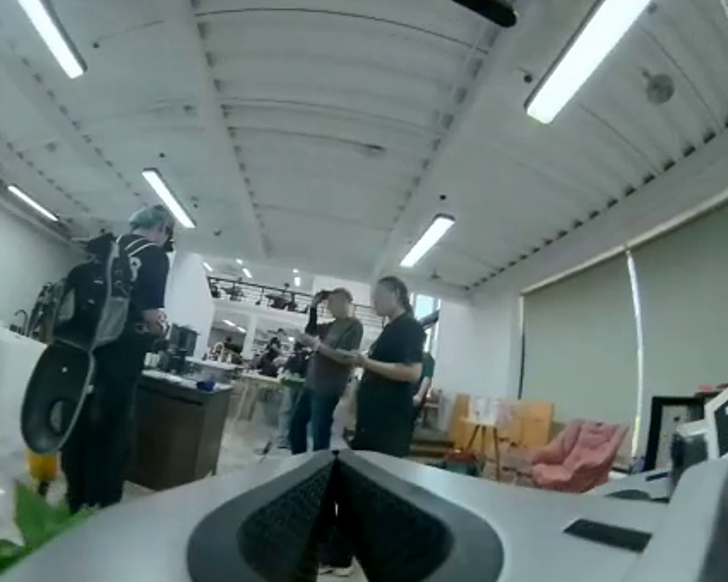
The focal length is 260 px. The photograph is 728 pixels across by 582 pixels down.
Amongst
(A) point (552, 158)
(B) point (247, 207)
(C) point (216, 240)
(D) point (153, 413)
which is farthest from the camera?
(C) point (216, 240)

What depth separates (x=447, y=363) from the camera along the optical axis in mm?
4830

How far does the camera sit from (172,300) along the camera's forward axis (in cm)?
384.3

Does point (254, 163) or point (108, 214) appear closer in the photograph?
point (254, 163)

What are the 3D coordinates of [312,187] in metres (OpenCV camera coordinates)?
(-0.544, -1.154, 2.759)

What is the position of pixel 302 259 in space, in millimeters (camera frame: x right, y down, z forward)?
(-1045, -557, 4357)

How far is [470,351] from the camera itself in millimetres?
4306

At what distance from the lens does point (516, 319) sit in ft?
11.466

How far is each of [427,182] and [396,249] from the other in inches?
54.12

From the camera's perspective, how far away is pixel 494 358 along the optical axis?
3.688m

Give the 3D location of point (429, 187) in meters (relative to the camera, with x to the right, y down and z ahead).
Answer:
(0.638, -1.011, 2.471)

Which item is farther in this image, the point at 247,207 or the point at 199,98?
the point at 247,207

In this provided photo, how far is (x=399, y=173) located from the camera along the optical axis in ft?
8.027

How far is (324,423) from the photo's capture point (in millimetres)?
1764

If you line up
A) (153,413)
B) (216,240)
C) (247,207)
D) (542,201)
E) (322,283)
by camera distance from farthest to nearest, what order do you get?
(322,283) → (216,240) → (247,207) → (542,201) → (153,413)

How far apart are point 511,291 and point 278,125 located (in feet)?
11.817

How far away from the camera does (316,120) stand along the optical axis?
1951 millimetres

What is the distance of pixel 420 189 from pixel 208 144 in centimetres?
213.3

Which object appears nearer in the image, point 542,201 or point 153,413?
point 153,413

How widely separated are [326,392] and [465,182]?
2.274 meters

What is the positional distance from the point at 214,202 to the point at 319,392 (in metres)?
2.872

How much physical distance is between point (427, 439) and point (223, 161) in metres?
4.600

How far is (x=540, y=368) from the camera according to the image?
9.823 ft
